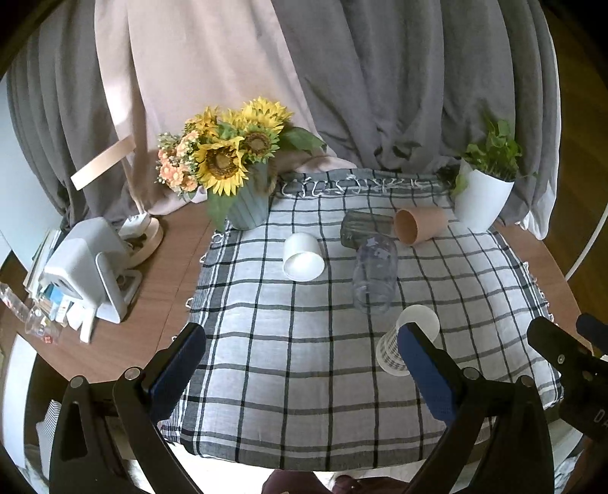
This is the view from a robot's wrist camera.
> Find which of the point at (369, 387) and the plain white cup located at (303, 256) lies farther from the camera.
The plain white cup located at (303, 256).
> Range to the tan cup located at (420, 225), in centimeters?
38.7 centimeters.
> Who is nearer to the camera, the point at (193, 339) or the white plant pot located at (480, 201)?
The point at (193, 339).
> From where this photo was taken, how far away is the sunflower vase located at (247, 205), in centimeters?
46.3 centimeters.
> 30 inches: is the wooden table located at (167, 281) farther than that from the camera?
No.
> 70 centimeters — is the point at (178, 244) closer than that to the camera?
Yes.
